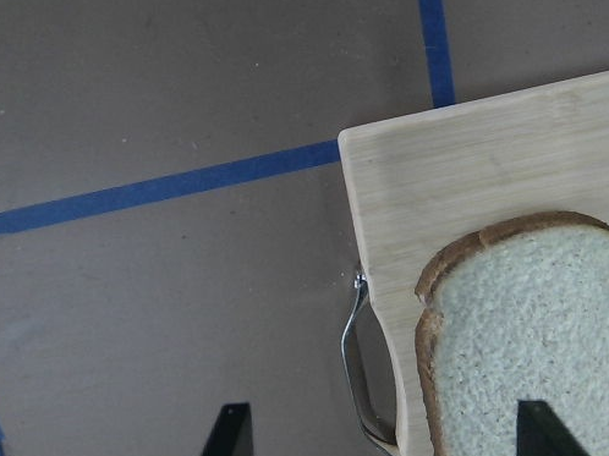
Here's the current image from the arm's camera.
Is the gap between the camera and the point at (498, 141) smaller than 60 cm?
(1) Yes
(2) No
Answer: 1
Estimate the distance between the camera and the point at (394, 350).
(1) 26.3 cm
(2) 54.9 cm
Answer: 1
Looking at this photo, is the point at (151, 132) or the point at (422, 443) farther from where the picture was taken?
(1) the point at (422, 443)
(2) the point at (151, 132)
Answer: 1
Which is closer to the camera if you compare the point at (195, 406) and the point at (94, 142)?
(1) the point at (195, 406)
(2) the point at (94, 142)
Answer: 2
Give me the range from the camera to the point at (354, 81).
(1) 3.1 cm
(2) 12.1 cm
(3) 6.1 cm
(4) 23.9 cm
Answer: 4
